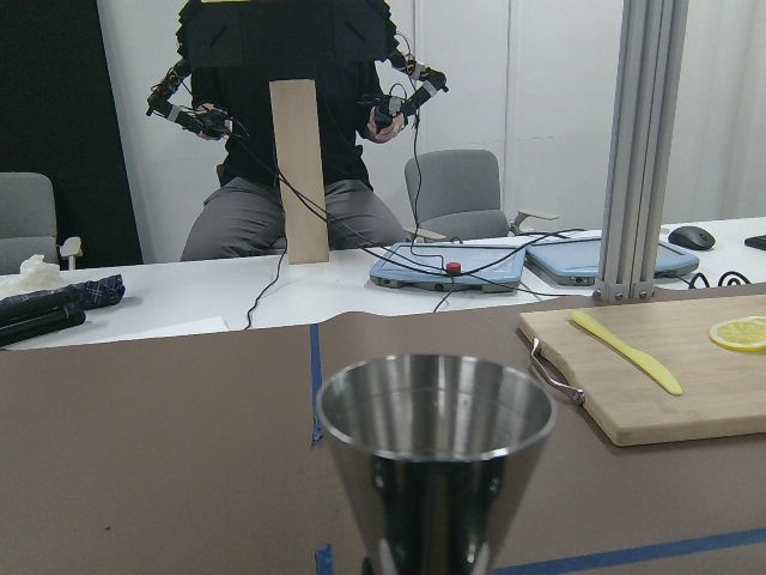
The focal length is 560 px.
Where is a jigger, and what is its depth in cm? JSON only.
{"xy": [450, 494], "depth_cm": 17.1}
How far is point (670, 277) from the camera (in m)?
1.076
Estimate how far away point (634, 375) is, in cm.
50.1
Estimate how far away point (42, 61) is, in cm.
206.2
